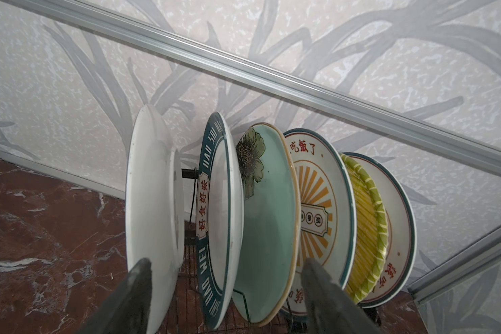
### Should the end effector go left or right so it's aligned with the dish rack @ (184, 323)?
left

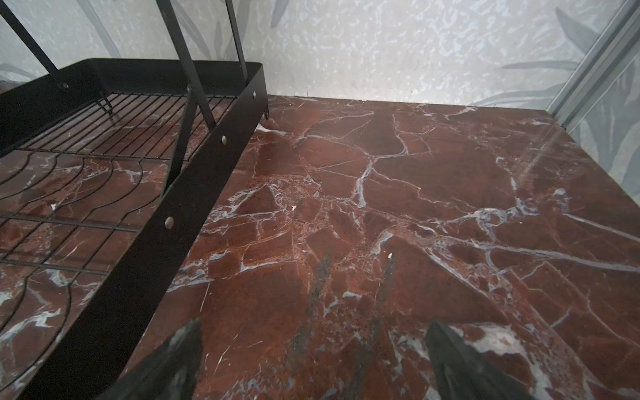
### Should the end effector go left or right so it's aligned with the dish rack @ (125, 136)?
left

